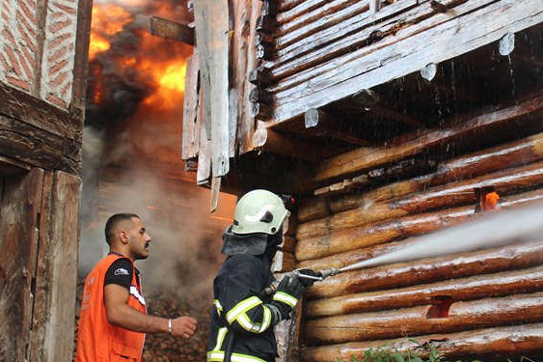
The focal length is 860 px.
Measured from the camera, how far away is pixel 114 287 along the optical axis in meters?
6.01

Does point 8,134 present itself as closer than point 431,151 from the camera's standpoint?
Yes

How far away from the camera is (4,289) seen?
255 inches

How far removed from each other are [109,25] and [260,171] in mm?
7043

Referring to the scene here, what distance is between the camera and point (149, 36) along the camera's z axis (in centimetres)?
1809

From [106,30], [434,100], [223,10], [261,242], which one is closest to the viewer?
[261,242]

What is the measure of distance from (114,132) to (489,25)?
36.1 feet

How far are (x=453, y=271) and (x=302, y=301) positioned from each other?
2455mm

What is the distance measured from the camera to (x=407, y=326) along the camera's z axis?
33.4ft

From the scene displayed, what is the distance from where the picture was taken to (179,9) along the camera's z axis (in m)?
18.7

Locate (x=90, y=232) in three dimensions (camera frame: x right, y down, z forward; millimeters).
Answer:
(-3511, 987, 16878)

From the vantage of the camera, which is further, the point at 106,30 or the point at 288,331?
the point at 106,30

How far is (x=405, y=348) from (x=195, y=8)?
5.55 m

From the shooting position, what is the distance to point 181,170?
19204 mm

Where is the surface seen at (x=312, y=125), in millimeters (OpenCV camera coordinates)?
(513, -691, 10557)

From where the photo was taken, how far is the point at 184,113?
12931mm

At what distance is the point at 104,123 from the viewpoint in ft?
60.1

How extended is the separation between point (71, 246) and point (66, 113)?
1.07 m

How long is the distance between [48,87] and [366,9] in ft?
16.8

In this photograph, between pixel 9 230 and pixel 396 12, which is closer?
pixel 9 230

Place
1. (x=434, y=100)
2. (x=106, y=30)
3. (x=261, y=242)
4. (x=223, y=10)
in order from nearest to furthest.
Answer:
(x=261, y=242), (x=434, y=100), (x=223, y=10), (x=106, y=30)

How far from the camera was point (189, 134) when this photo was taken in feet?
41.7

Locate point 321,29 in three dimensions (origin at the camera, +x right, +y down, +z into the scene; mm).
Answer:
(667, -2015, 11336)
